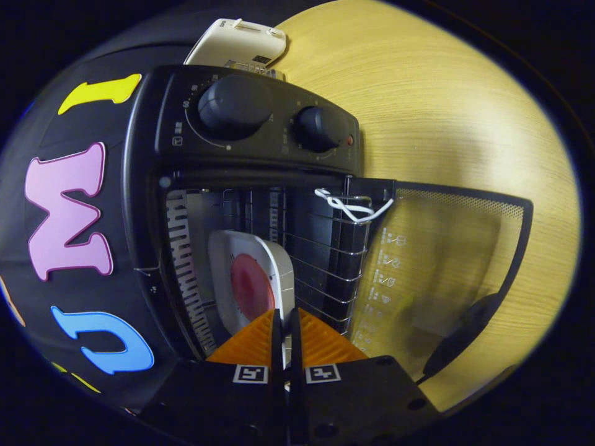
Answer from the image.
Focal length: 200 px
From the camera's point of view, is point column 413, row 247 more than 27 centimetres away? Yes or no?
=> No.
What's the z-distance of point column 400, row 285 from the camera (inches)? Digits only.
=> 6.6
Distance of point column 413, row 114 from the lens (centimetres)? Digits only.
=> 14.1
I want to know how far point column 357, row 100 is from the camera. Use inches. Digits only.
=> 7.0
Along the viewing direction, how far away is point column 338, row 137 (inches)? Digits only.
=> 4.9
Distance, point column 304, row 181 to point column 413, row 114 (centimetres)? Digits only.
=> 14.2
